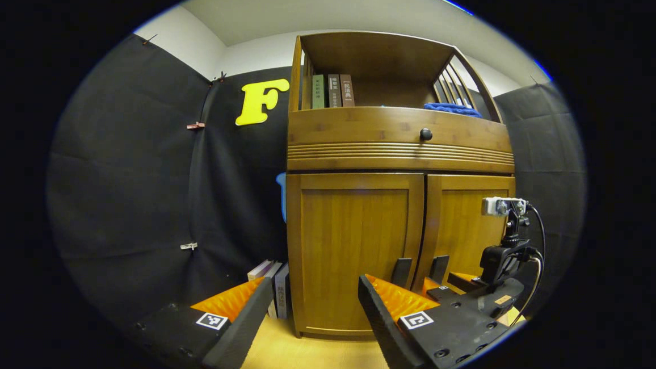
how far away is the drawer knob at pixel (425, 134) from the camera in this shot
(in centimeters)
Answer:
30.9 cm
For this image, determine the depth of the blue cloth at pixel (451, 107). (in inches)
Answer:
15.4 in
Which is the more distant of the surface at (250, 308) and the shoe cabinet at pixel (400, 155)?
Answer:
The shoe cabinet at pixel (400, 155)
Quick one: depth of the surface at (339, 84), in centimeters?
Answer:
58.8 cm
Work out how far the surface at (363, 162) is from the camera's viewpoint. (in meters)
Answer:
0.346 m
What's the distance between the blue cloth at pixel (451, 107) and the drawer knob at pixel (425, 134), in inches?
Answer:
9.2 in
